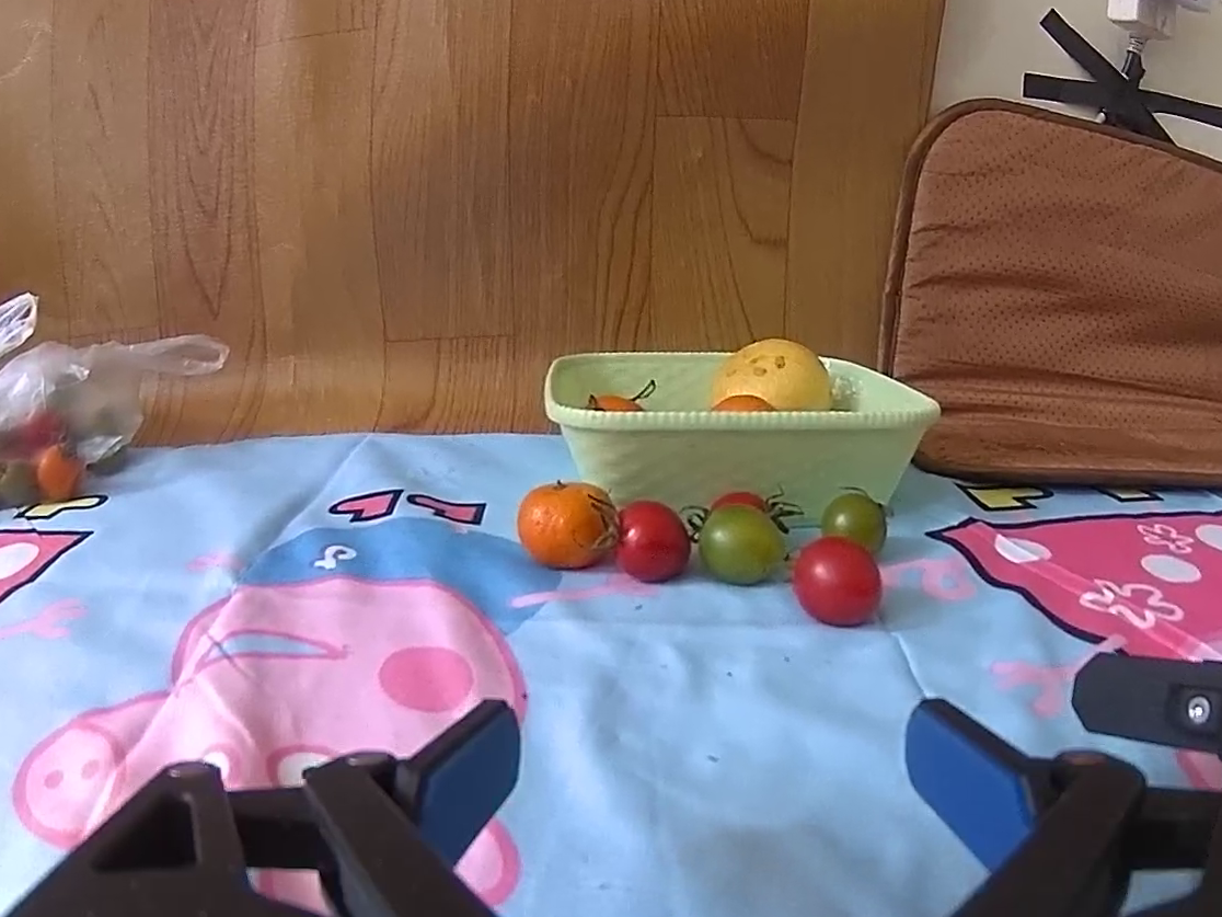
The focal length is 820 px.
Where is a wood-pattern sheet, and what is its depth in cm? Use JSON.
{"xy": [442, 99], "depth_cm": 42.9}
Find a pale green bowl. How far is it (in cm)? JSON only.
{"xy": [744, 444], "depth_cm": 32.3}
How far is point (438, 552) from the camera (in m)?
0.307
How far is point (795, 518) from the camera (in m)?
0.348
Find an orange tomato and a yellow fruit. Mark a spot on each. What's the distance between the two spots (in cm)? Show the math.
Orange tomato: at (565, 523), depth ≈ 29.3 cm
Yellow fruit: at (773, 373), depth ≈ 42.1 cm
Offset in the image plane ≈ 11.4 cm
Depth offset = 42.1 − 29.3 = 12.8 cm
Straight-line distance = √(offset in the image plane² + depth offset²) = √(11.4² + 12.8²) = 17.1 cm
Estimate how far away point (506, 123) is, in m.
0.442
